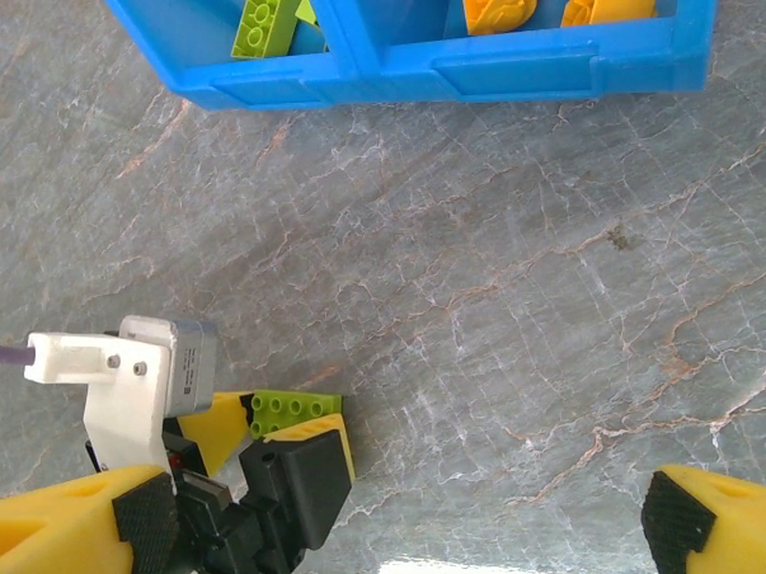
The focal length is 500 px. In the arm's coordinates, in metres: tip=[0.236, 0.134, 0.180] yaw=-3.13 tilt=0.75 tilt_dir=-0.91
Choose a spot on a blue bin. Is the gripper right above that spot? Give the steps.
Blue bin: at (516, 70)
Going straight down, the gripper lands at: (579, 410)
Error right in the picture: about -0.010 m
Error up in the picture: about 0.152 m
Picture right, in the arm's axes = (cos(yaw), sin(yaw)) = (cos(-3.13), sin(-3.13)) = (-1.000, -0.012)
Picture up, in the arm's axes = (-sin(yaw), cos(yaw)) = (0.012, -1.000)
Move = error right * picture right + error up * picture up = -0.010 * (-1.000, -0.012) + 0.152 * (0.012, -1.000) = (0.012, -0.152) m
Goal = tip + move = (0.236, 0.134) + (0.012, -0.152) = (0.248, -0.018) m
Distance to move = sqrt(0.012^2 + (-0.152)^2) = 0.152 m
Lined up (within 0.02 m)? 0.152 >= 0.02, so no
